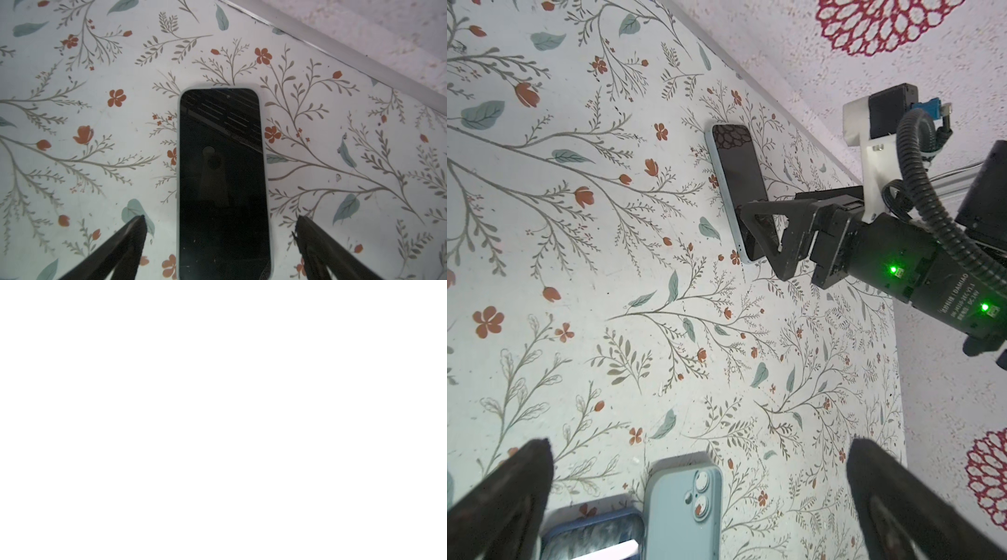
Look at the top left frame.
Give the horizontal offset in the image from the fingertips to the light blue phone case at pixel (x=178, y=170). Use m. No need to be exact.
left by 0.04 metres
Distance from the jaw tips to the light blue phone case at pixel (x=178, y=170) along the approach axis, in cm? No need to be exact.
approx. 5 centimetres
